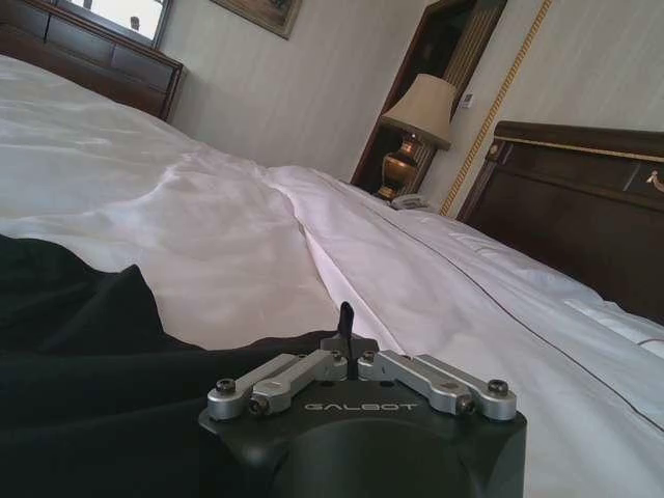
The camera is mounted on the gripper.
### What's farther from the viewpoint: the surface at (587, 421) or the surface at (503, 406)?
The surface at (587, 421).

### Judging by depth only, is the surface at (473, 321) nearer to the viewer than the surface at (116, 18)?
Yep.

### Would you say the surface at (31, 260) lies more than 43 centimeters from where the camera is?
Nope.

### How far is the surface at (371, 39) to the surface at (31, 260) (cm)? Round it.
349 centimeters.

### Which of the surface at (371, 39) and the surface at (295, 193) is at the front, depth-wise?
The surface at (295, 193).

